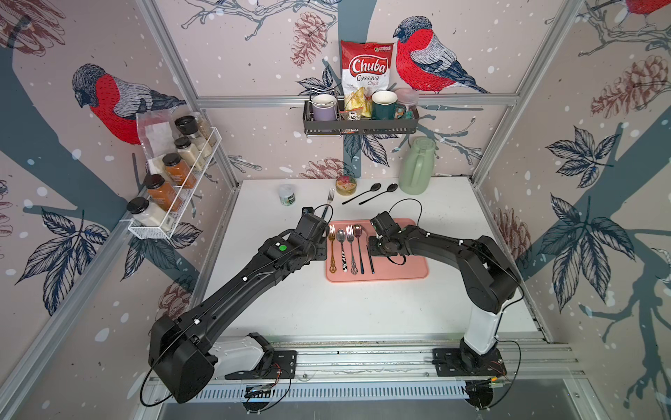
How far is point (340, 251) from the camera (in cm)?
98.8
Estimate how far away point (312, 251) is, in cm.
63.8
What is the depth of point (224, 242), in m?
1.031
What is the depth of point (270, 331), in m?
0.811
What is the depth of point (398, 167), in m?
1.235
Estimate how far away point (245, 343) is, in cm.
60.6
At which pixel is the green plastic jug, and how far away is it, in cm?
(416, 172), 102.2 cm
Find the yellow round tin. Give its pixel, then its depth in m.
(346, 185), 1.170 m
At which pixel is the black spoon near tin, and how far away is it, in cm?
(376, 186), 120.3 cm
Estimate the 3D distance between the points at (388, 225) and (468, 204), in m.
0.578
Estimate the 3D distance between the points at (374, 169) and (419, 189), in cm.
23.3
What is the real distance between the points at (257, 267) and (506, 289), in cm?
49.2
